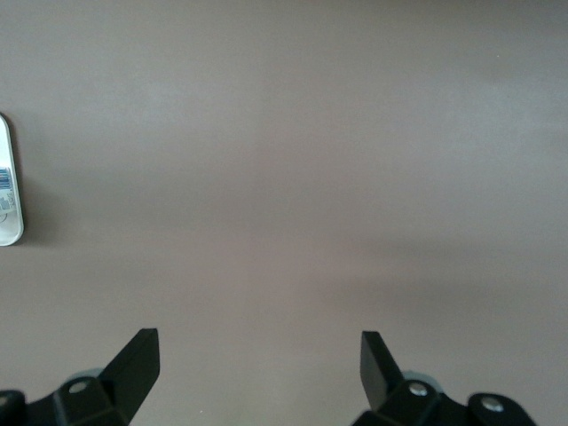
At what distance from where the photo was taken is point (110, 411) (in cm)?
9.6

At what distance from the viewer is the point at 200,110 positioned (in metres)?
0.530

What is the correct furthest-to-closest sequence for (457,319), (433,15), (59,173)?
(457,319)
(59,173)
(433,15)

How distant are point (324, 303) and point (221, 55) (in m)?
0.429

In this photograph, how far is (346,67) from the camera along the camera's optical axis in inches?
20.45

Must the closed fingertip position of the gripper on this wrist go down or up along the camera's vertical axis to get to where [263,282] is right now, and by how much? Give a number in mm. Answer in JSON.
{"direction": "down", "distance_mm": 55}

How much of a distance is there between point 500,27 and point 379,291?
446mm

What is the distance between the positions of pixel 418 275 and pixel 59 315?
619 millimetres

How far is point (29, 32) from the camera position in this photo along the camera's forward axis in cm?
51.2

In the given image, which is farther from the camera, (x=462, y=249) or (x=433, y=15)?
(x=462, y=249)

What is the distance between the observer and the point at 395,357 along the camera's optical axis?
600 millimetres

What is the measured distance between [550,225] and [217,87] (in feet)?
1.907

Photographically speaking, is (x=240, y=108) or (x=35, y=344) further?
(x=35, y=344)

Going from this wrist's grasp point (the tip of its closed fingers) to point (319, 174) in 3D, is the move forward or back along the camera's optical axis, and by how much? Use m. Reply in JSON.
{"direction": "forward", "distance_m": 0.383}

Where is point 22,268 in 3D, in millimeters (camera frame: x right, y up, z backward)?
(-445, -91, -574)

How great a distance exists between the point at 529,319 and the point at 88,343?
76.8 centimetres

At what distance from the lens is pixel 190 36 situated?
20.17 inches

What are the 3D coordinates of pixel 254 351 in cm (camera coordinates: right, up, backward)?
(-5.6, -24.1, -59.9)

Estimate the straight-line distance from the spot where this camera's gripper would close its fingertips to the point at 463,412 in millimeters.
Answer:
90

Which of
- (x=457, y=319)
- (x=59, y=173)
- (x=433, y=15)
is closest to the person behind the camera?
(x=433, y=15)

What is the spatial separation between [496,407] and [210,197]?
0.500 metres

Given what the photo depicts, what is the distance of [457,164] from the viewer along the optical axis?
1.782ft

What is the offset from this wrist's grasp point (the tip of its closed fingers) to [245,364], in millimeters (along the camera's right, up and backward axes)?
(-62, -205, -440)

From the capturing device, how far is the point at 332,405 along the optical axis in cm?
61.7

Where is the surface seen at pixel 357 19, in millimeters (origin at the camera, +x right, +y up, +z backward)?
(105, 290, -508)

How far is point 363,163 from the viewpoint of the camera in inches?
21.40

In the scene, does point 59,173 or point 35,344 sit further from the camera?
point 35,344
